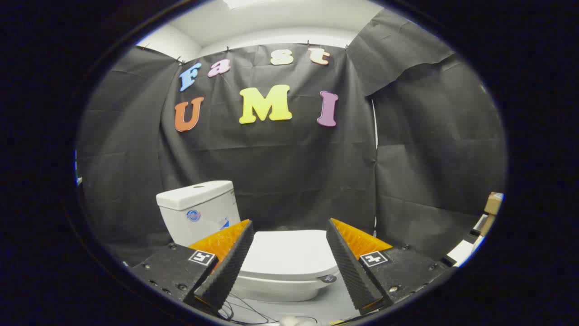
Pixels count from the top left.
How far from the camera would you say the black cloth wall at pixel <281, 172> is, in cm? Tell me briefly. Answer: Around 107.2 centimetres.
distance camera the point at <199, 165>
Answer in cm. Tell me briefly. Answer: Close to 102.0 centimetres.
